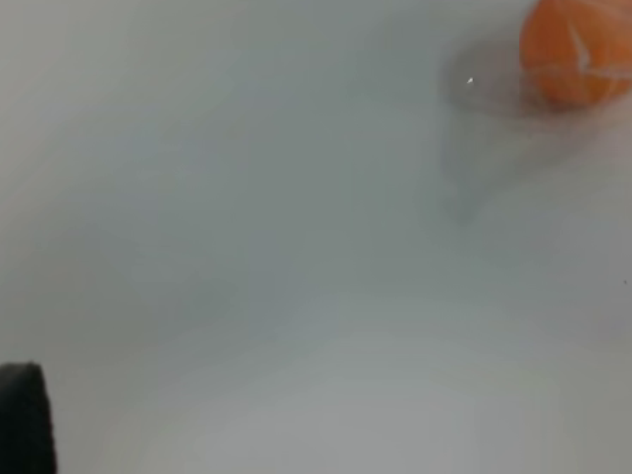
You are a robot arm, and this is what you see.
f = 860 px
| pixel column 330, row 216 z distance from camera (cm) | 43.2 |
| nearer of pixel column 470, row 210 and pixel column 390, row 54 | pixel column 470, row 210 |
| which nearer pixel column 256, row 23 or pixel column 624, row 233 | pixel column 624, row 233 |
| pixel column 256, row 23 ↔ pixel column 390, row 54 distance (cm) | 9.2 |
| pixel column 443, row 426 / pixel column 624, row 233 distance (cm) | 14.0 |
| pixel column 443, row 426 observed depth (cm) | 35.2 |
| camera range to pixel column 416, row 59 (cm) | 51.4 |
| pixel column 330, row 216 ↔ pixel column 470, row 210 distance (cm) | 7.0 |
